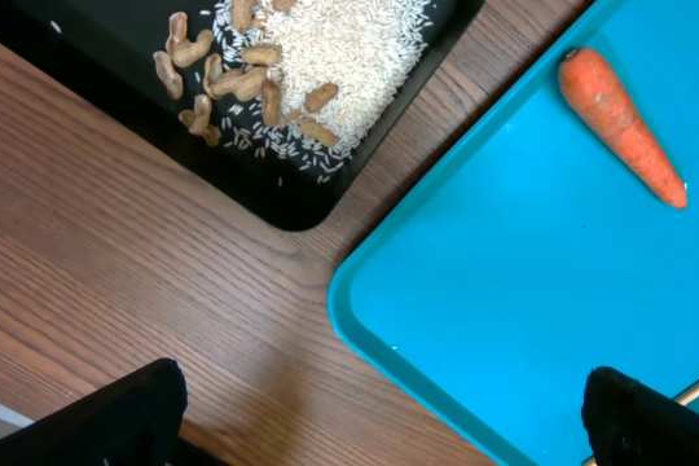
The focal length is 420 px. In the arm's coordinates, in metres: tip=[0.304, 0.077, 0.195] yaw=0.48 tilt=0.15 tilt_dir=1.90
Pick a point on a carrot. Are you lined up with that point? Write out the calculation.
Carrot: at (598, 99)
Spot straight below the gripper: (378, 194)
Gap right in the image ≈ 0.127 m
Gap up in the image ≈ 0.064 m
Image right, in the arm's axes = (cos(yaw), sin(yaw)) = (cos(0.48), sin(0.48)) = (0.887, 0.462)
Image up, in the arm's axes = (-sin(yaw), cos(yaw)) = (-0.462, 0.887)
Move = gap right × image right + gap up × image up = 0.127 × (0.887, 0.462) + 0.064 × (-0.462, 0.887) = (0.083, 0.115) m
Target = tip + move = (0.304, 0.077) + (0.083, 0.115) = (0.387, 0.192) m
Length of the move = √(0.083² + 0.115²) = 0.142 m
Lined up (within 0.02 m)? 0.142 ≥ 0.02, so no
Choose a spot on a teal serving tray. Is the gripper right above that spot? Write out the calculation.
Teal serving tray: at (530, 277)
Spot straight below the gripper: (378, 194)
Gap right in the image ≈ 0.111 m
Gap up in the image ≈ -0.060 m
Image right, in the arm's axes = (cos(yaw), sin(yaw)) = (cos(0.48), sin(0.48)) = (0.887, 0.462)
Image up, in the arm's axes = (-sin(yaw), cos(yaw)) = (-0.462, 0.887)
Move = gap right × image right + gap up × image up = 0.111 × (0.887, 0.462) + (-0.060) × (-0.462, 0.887) = (0.126, -0.002) m
Target = tip + move = (0.304, 0.077) + (0.126, -0.002) = (0.430, 0.075) m
Length of the move = √(0.126² + (-0.002)²) = 0.126 m
Lined up (within 0.02 m)? 0.126 ≥ 0.02, so no
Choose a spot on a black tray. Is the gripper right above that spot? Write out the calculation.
Black tray: at (95, 57)
Spot straight below the gripper: (378, 194)
Gap right in the image ≈ -0.173 m
Gap up in the image ≈ 0.086 m
Image right, in the arm's axes = (cos(yaw), sin(yaw)) = (cos(0.48), sin(0.48)) = (0.887, 0.462)
Image up, in the arm's axes = (-sin(yaw), cos(yaw)) = (-0.462, 0.887)
Move = gap right × image right + gap up × image up = -0.173 × (0.887, 0.462) + 0.086 × (-0.462, 0.887) = (-0.193, -0.004) m
Target = tip + move = (0.304, 0.077) + (-0.193, -0.004) = (0.111, 0.073) m
Length of the move = √((-0.193)² + (-0.004)²) = 0.193 m
Lined up (within 0.02 m)? 0.193 ≥ 0.02, so no
